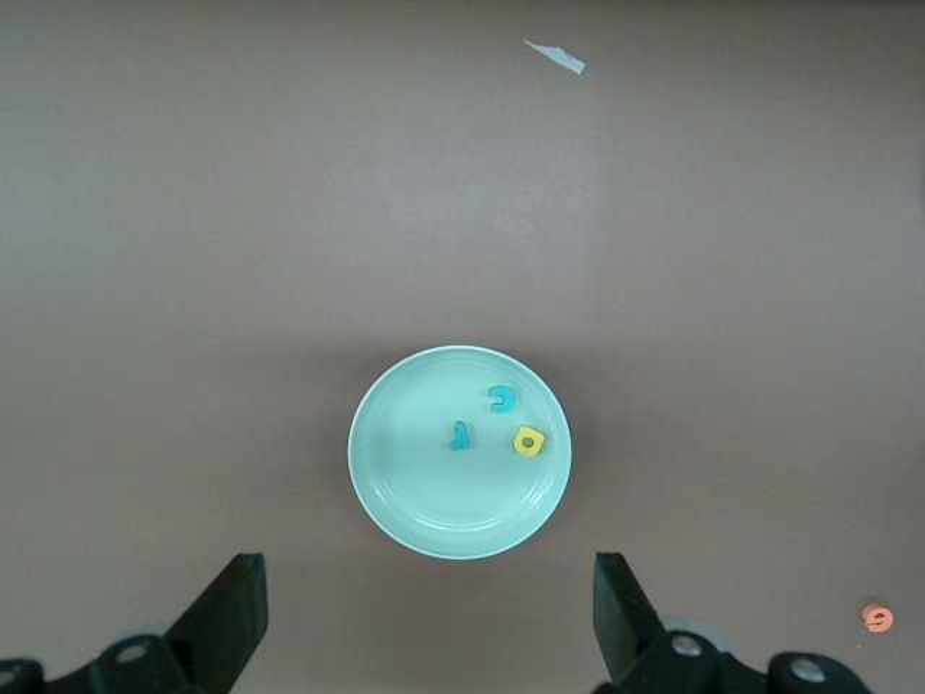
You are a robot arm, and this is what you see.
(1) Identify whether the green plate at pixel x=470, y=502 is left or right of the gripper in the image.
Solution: right
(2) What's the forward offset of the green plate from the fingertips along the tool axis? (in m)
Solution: 0.348 metres
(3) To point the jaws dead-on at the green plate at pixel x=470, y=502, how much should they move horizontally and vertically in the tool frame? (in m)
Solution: 0.013 metres right and 0.107 metres down
